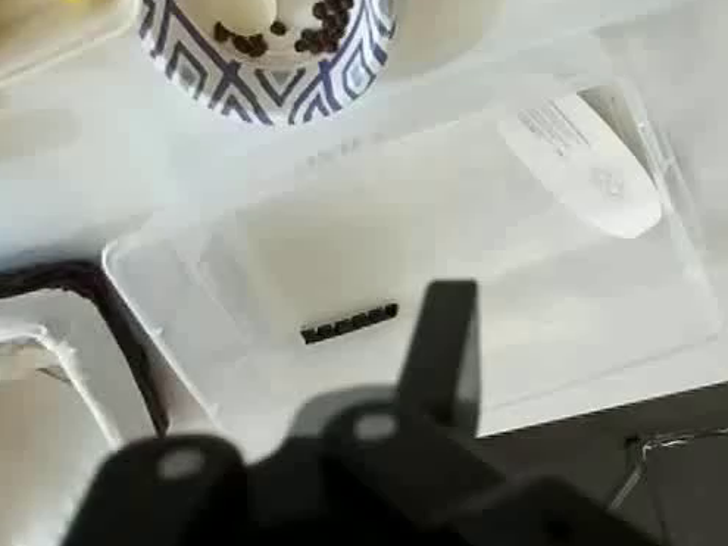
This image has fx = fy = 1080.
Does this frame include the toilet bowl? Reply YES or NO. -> NO
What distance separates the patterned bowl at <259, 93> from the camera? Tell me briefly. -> Its depth is about 27.0 inches.
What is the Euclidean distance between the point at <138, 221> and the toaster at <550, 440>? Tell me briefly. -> This photo doesn't show any toaster.
